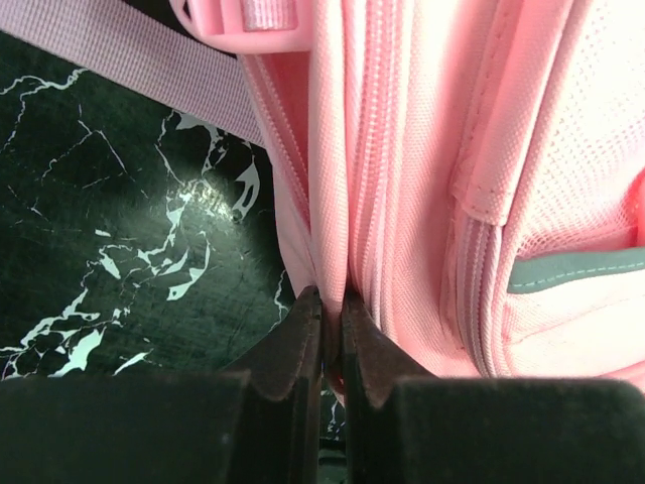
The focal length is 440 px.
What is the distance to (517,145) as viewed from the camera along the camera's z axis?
0.110 metres

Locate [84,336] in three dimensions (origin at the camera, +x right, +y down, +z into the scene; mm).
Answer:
(-112, 44, 206)

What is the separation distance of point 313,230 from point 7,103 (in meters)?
0.127

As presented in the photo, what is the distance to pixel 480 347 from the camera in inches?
5.95

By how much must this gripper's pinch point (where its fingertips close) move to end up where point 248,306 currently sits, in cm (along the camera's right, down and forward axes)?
(-4.3, 1.5, 8.6)

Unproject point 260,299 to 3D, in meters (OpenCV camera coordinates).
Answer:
(-0.033, 0.031, 0.237)

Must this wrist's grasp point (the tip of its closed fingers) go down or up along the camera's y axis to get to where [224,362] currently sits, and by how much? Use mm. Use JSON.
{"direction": "down", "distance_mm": 48}

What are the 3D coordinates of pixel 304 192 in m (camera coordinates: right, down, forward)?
(-0.005, -0.014, 0.122)

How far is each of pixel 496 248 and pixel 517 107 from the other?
1.58 inches

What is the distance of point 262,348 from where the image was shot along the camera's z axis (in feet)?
0.301

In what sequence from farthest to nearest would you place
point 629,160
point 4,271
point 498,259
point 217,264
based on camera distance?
1. point 217,264
2. point 4,271
3. point 629,160
4. point 498,259

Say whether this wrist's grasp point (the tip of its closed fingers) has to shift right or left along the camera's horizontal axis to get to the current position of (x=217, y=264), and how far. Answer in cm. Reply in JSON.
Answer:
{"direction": "left", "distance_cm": 5.5}

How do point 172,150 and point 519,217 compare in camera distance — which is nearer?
point 519,217

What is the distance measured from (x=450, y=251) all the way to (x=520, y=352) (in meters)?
0.064

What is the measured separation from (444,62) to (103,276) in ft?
0.550

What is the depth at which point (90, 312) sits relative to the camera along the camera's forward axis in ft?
0.664

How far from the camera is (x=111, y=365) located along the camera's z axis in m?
0.218

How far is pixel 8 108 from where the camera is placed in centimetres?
15.8

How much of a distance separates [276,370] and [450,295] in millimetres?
88

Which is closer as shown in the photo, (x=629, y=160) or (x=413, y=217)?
(x=413, y=217)

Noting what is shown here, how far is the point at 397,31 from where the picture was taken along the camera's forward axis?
0.301 ft

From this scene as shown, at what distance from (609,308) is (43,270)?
24.0 centimetres

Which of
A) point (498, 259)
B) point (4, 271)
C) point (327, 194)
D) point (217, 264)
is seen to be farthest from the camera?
point (217, 264)

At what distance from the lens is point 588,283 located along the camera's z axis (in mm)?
160

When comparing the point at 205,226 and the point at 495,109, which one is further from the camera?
the point at 205,226

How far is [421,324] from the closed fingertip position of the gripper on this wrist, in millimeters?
35

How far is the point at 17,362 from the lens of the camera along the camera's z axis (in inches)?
7.83
